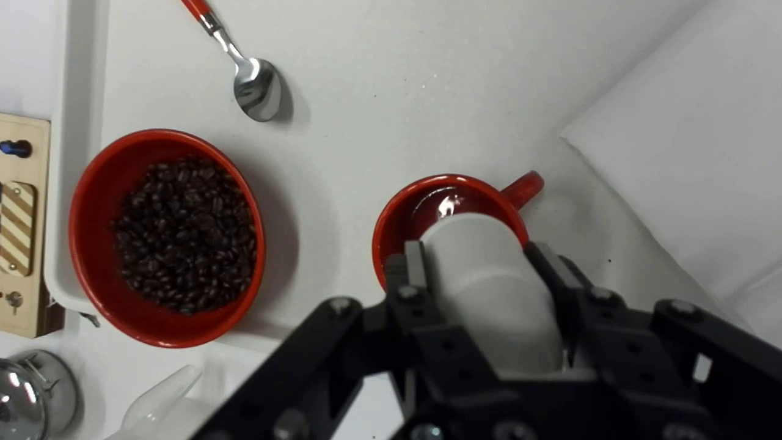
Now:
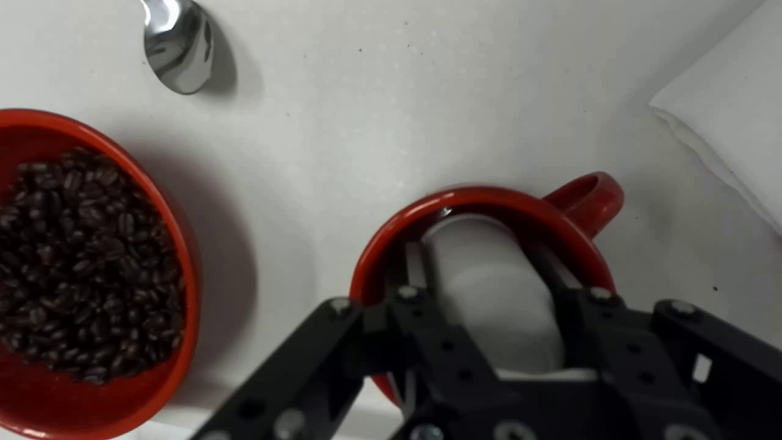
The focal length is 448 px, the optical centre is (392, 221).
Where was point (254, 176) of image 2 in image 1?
[301, 177]
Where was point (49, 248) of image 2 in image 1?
[163, 220]
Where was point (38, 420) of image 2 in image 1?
[146, 332]
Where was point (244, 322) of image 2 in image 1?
[287, 279]
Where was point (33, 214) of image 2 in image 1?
[154, 197]
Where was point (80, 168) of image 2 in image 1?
[189, 167]
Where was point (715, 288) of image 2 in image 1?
[609, 260]
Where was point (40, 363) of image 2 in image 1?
[151, 299]
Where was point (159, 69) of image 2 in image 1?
[244, 105]
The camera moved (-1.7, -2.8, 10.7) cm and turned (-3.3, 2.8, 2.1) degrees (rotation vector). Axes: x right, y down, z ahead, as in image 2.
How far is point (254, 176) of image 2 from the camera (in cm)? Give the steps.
In image 1: (301, 177)
Lens distortion: small
Corrected for the turn = (301, 177) rotated by (3.3, -2.8, -2.1) degrees = (275, 154)
Shift in y = 154 - 176 = -22 px
Pixels from centre = 154 - 221 = -67 px
Depth = (focal length · move down - pixels from centre · move ahead) / shift = (448 · (-2.8) - (-67) · 10.7) / (-22) = (-1254.4 - (-716.9)) / (-22) = -537.5 / (-22) = 24.4 cm
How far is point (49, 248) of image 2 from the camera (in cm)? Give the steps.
In image 1: (163, 220)
Lens distortion: small
Corrected for the turn = (163, 220) rotated by (3.3, -2.8, -2.1) degrees = (134, 203)
Shift in x = 134 - 49 = 85 px
Pixels from centre = 134 - 392 = -258 px
Depth = (focal length · move right - pixels from centre · move ahead) / shift = (448 · (-1.7) - (-258) · 10.7) / 85 = (-761.6 - (-2760.6)) / 85 = 1999 / 85 = 23.5 cm
